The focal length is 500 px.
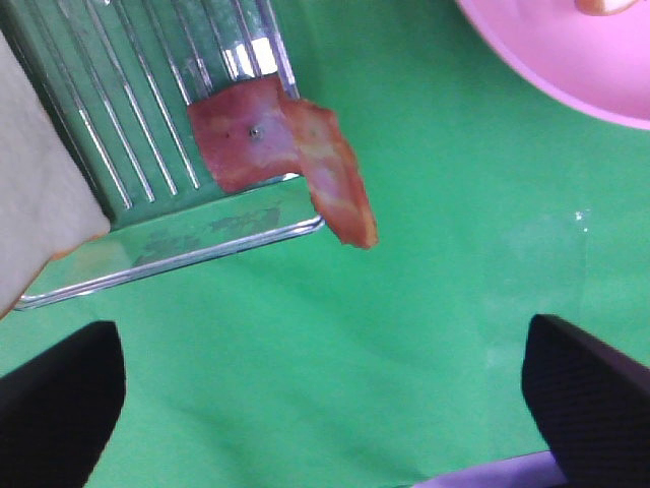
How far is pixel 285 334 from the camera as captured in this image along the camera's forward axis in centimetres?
25.6

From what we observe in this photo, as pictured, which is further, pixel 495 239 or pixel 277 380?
pixel 277 380

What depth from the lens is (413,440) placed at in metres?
0.28

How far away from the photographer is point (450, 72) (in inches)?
8.09

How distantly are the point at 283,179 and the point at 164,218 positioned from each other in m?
0.06

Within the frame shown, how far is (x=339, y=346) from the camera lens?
0.26m

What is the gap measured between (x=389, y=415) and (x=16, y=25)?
253 millimetres

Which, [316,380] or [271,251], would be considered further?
[316,380]

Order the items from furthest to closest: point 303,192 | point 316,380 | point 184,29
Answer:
point 316,380
point 303,192
point 184,29

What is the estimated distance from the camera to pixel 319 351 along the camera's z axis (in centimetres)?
25.9

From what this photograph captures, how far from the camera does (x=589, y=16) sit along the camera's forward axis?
0.622 ft

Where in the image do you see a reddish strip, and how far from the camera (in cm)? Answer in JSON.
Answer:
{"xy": [254, 137], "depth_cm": 21.3}

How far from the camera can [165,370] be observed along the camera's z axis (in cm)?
26.5

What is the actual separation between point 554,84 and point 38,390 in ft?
0.57

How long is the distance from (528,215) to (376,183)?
7.1cm

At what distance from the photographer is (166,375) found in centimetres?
26.7

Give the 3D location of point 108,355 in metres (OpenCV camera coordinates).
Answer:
(-0.047, 0.029, 0.112)

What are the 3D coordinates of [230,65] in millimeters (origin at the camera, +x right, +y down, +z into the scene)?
(-38, -63, 204)
